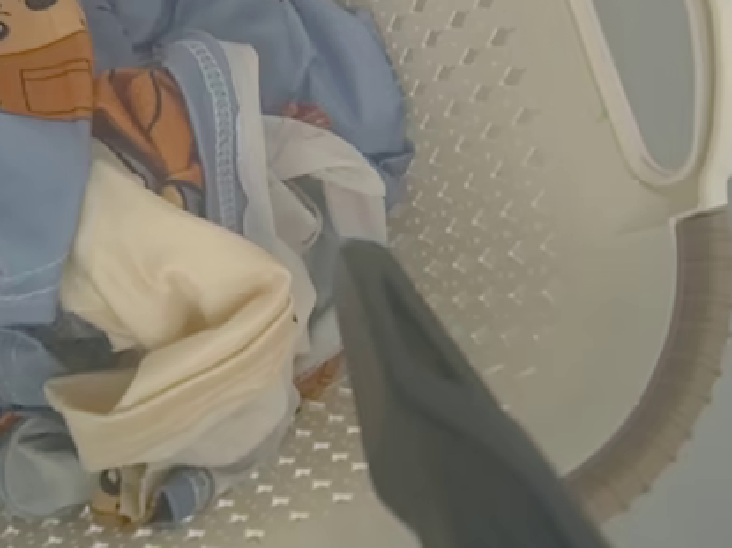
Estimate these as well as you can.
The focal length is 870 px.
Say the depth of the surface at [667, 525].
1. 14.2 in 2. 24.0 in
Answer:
1
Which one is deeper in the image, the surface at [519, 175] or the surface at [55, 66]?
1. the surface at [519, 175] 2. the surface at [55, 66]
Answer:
1
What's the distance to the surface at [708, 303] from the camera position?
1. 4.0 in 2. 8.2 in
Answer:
2
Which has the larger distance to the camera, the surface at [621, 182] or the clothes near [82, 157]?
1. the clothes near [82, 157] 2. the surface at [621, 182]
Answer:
2
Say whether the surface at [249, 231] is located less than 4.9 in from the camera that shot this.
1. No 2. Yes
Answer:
1
